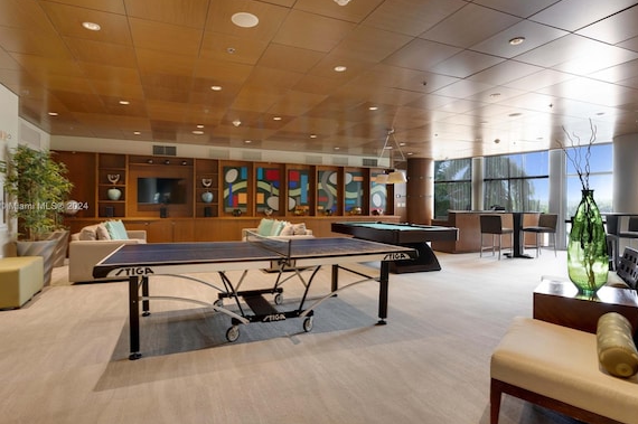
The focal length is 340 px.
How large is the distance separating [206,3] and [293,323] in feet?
10.6

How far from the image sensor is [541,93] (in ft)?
16.9

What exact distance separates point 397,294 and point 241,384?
3.13 meters

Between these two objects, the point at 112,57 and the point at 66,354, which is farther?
the point at 112,57

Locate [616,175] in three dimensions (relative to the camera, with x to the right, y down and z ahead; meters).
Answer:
(6.95, -0.87, 8.40)

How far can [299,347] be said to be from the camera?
3.22 meters

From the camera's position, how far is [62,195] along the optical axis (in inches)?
299

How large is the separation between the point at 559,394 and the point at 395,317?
7.45 feet

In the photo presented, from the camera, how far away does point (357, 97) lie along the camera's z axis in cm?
539

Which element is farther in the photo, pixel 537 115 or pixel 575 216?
pixel 537 115

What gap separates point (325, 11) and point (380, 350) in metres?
3.06

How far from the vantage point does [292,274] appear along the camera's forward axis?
6.19 m

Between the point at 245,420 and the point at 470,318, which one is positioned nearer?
the point at 245,420

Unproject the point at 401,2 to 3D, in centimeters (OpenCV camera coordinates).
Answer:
(68, -173, 285)

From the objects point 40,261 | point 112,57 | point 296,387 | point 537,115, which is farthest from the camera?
point 537,115

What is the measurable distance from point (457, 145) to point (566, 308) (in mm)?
7871

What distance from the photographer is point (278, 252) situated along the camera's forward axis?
3.47 metres

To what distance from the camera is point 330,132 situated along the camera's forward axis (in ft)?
26.5

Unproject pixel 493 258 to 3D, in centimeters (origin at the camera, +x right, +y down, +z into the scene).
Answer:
(424, 115, 865)

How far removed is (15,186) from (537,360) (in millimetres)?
6798

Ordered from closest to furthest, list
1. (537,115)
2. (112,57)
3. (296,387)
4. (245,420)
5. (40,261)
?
(245,420), (296,387), (112,57), (40,261), (537,115)

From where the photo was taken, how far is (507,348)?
2147 mm

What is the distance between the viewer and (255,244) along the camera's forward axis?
4.11 meters
